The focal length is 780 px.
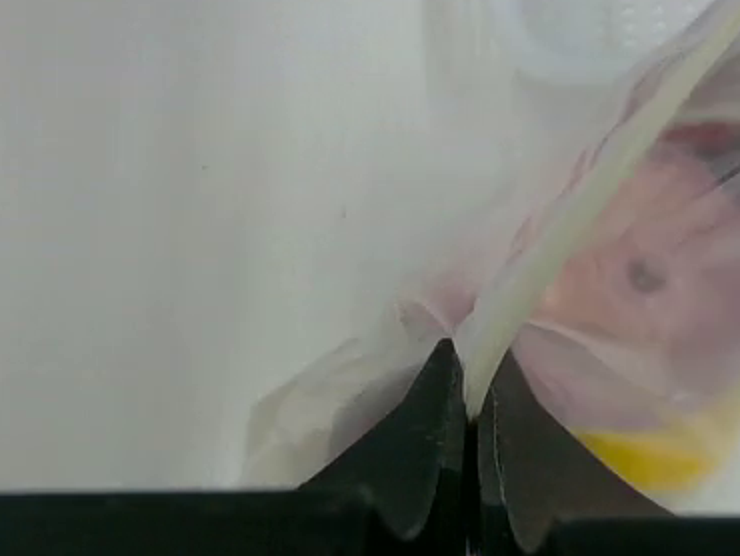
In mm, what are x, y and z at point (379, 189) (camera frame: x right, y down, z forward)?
(6, -48, 423)

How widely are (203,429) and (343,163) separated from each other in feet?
0.519

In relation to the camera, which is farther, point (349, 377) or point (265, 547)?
point (349, 377)

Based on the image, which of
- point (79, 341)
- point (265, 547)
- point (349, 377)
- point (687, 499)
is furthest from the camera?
point (79, 341)

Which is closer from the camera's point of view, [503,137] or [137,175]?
[503,137]

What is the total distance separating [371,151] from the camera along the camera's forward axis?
428 mm

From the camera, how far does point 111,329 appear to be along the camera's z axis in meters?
0.442

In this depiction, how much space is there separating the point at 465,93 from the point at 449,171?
4.5cm

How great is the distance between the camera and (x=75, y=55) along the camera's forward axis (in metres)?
0.482

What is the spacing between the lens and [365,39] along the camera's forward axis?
0.442 m

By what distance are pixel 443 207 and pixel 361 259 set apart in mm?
51

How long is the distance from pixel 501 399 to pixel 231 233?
0.344 metres

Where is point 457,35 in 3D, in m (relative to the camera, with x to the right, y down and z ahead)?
(0.049, -0.136, 0.430)

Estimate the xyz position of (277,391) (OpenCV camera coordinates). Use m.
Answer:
(-0.047, 0.058, 0.414)

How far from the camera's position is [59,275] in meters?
0.456

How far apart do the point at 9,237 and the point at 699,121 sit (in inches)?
15.09

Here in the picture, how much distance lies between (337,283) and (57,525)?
0.382 metres

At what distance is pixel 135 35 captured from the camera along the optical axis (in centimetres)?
47.6

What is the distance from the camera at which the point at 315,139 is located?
437 millimetres

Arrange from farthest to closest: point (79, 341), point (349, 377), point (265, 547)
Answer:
point (79, 341), point (349, 377), point (265, 547)

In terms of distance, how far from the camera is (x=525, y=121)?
1.349ft

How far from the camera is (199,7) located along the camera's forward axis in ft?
1.544

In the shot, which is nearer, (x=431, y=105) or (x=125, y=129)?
(x=431, y=105)
